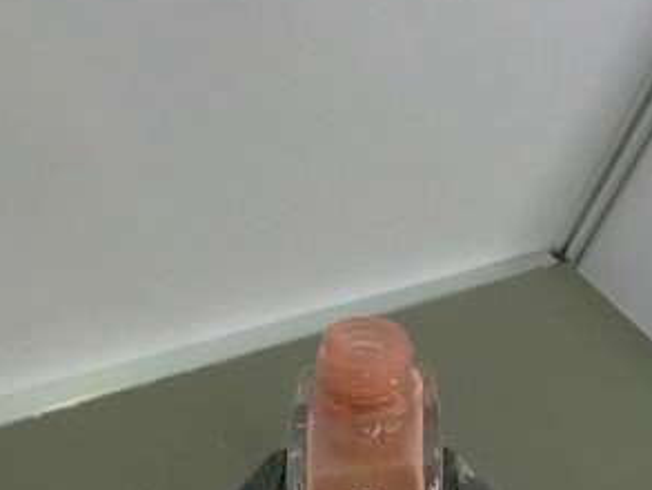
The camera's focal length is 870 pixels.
Ranking the spot at pixel (x=532, y=45) and the spot at pixel (x=628, y=297) by depth, the farther comes out as the spot at pixel (x=628, y=297).
The image puts the spot at pixel (x=34, y=261) at a depth of 57.7 cm.
The spot at pixel (x=346, y=221) appears at a camera distance of 74.2 cm.
Looking through the camera, the spot at pixel (x=1, y=232) is about 54.9 cm away.
The Euclidean distance from the spot at pixel (x=628, y=297) to the spot at pixel (x=530, y=219) measures 14.6 cm.
The spot at pixel (x=408, y=23) and the spot at pixel (x=34, y=261) sit about 30.7 cm from each other.
From the viewpoint of this photo, the spot at pixel (x=530, y=219) is 92.4 cm away.
From where the picture was taken, the spot at pixel (x=408, y=23) is about 64.2 cm away.
